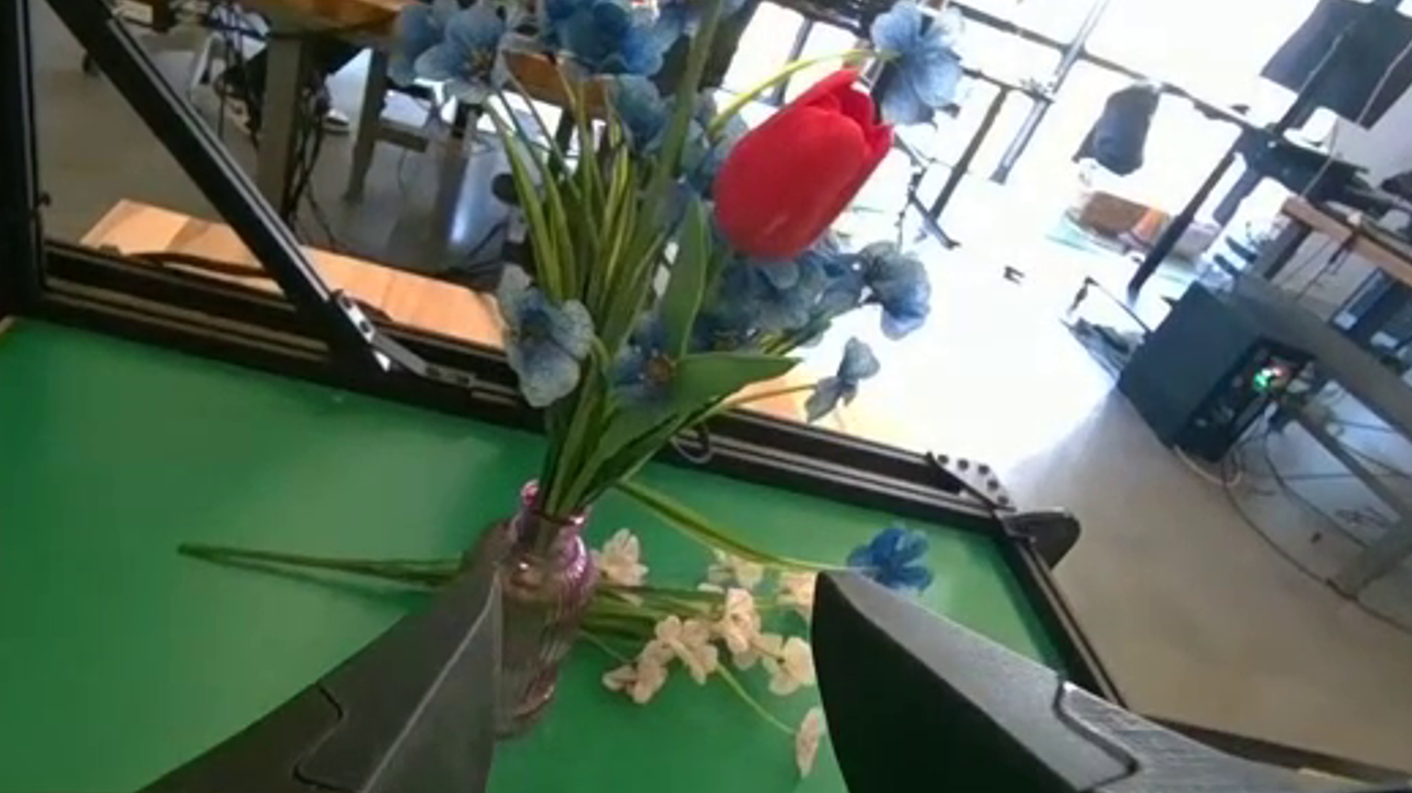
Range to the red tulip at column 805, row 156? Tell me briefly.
Approximately 208 mm.

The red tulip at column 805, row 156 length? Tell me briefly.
It's 45 mm long.

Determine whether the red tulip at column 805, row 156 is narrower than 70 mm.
Yes

